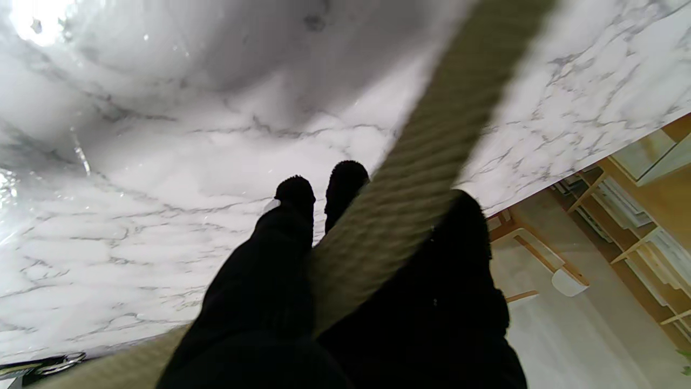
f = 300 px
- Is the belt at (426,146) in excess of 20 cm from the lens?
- Nope.
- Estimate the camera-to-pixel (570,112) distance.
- About 23.3 cm.
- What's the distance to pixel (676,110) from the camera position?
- About 31.1 cm.
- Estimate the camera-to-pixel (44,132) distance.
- About 10.8 cm.
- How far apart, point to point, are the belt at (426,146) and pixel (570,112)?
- About 22.1 cm.
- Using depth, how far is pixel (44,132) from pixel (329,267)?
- About 11.8 cm.
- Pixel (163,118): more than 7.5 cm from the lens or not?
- Yep.
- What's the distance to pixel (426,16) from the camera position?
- About 12.0 cm.
